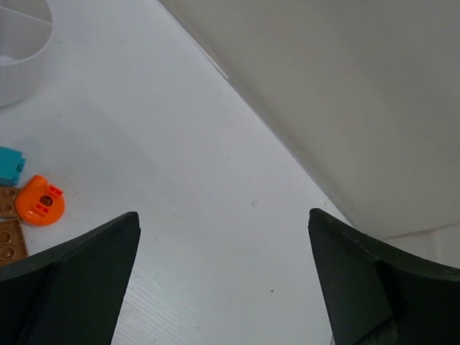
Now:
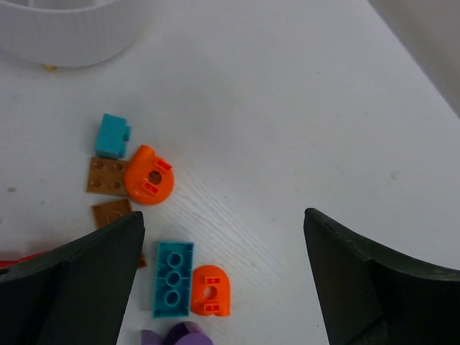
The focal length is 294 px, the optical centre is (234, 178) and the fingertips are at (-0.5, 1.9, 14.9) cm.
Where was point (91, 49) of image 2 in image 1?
out of view
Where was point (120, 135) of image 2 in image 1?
[14, 165]
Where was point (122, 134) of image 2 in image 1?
[16, 163]
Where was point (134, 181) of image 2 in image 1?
[26, 205]
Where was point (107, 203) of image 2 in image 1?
out of view
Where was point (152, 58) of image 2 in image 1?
[47, 107]
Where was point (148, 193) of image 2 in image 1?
[39, 215]
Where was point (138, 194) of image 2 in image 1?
[29, 216]
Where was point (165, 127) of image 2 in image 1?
[58, 162]
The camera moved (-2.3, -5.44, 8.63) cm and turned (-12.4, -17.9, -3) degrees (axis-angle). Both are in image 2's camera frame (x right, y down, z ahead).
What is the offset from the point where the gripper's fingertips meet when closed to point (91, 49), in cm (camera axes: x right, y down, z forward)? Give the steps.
In image 1: out of view, so can't triangulate
Depth ≈ 23.0 cm
Right of the camera ≈ -11.3 cm
Down from the camera ≈ -10.2 cm
From the fingertips = (right, down, depth) − fingertips = (-11.3, -10.2, 23.0) − (-0.5, 1.9, 14.9) = (-10.8, -12.1, 8.1) cm
Would the fingertips close on that exact spot? no
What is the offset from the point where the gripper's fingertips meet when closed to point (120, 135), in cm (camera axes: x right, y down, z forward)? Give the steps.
In image 1: (14, 165)
Lens distortion: small
Without the rotation = (14, 165) rotated by (12.4, 17.9, 3) degrees = (131, 98)
Disparity in y = 98 − 135 = -37 px
Pixels from centre = 98 − 178 = -80 px
Depth = (focal length × move down − pixels from centre × move ahead) ÷ disparity = (294 × (-5.44) − (-80) × 8.63) ÷ (-37) = (-1599.36 − (-690.4)) ÷ (-37) = -908.96 ÷ (-37) = 24.6 cm
Right of the camera = (x − centre x) × depth ÷ focal length = (120 − 234) × 24.6 ÷ 294 = -9.5 cm
Down from the camera = (y − centre y) × depth ÷ focal length = (135 − 178) × 24.6 ÷ 294 = -3.6 cm
From the fingertips = (right, down, depth) − fingertips = (-9.5, -3.6, 24.6) − (-0.5, 1.9, 14.9) = (-9.0, -5.5, 9.7) cm
Would the fingertips close on that exact spot? no
